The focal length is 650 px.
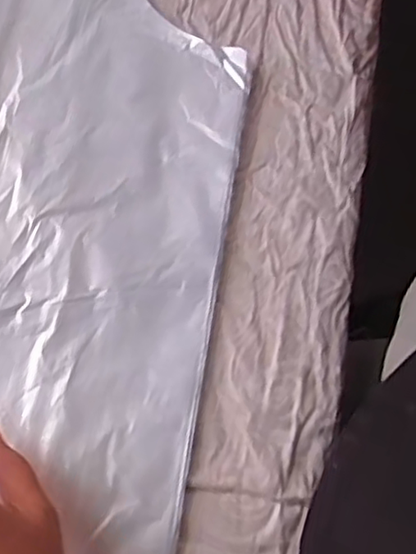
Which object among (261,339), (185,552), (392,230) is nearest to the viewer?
(185,552)

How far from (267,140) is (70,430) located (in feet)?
0.69

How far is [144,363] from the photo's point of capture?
1.181 feet

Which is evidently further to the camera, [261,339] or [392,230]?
[392,230]

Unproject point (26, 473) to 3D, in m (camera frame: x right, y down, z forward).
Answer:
(-0.085, 0.090, 0.307)

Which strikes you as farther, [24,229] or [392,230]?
[392,230]

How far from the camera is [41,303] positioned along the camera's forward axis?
0.36 m

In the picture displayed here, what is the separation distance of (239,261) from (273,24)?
0.17 meters

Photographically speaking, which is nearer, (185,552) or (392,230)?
(185,552)

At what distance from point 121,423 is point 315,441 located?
103 millimetres

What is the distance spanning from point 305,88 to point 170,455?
0.24 metres

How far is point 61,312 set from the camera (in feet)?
1.18

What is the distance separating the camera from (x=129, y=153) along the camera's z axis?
0.39 metres

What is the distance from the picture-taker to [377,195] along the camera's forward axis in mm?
779

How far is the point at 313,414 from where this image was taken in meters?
0.37

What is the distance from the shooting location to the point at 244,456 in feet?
1.19

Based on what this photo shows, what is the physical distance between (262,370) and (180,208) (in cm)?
10.1

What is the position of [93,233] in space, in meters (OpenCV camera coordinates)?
(-0.067, -0.025, 0.371)

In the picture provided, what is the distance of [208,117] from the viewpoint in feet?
1.32

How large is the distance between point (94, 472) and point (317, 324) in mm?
147

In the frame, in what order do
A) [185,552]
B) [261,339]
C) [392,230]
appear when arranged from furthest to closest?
1. [392,230]
2. [261,339]
3. [185,552]

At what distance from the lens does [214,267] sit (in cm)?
37.4

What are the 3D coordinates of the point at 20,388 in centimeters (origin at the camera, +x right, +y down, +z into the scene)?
(-10.1, 6.0, 34.9)
